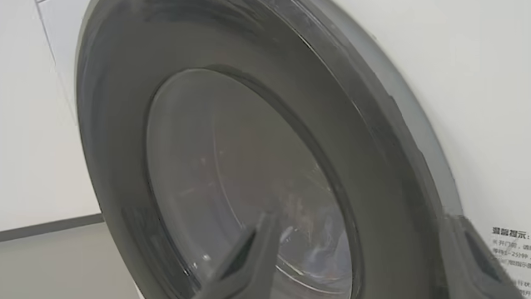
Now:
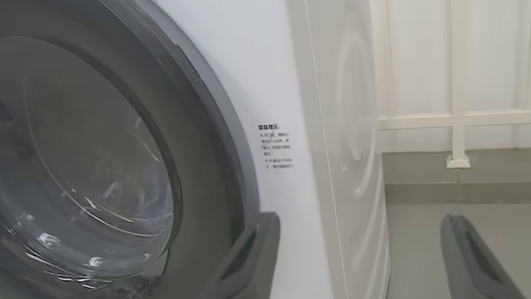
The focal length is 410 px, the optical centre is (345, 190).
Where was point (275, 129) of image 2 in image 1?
[521, 238]
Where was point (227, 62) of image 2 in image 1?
[463, 129]
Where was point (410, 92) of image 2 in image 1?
out of view
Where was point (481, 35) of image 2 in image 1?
out of view
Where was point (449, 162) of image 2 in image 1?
out of view
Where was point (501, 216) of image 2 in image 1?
out of view
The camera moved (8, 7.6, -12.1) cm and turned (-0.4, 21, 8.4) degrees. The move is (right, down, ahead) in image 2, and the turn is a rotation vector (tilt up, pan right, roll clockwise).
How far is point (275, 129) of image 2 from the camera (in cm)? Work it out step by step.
Same point in image 1: (521, 238)
Lens distortion: small
Corrected for the turn = (521, 238) rotated by (0.4, -21, -8.4) degrees = (366, 218)
Shift in x = 366 − 275 = 91 px
Pixels from centre = 366 − 345 = 21 px
Depth = (focal length × move right − pixels from centre × move ahead) ÷ shift = (410 × 8 − 21 × (-12.1)) ÷ 91 = (3280 − (-254.1)) ÷ 91 = 3534.1 ÷ 91 = 38.8 cm
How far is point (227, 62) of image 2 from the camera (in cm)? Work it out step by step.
Same point in image 1: (463, 129)
Lens distortion: small
Corrected for the turn = (463, 129) rotated by (0.4, -21, -8.4) degrees = (300, 123)
Shift in x = 300 − 227 = 73 px
Pixels from centre = 300 − 345 = -45 px
Depth = (focal length × move right − pixels from centre × move ahead) ÷ shift = (410 × 8 − (-45) × (-12.1)) ÷ 73 = (3280 − 544.5) ÷ 73 = 2735.5 ÷ 73 = 37.5 cm
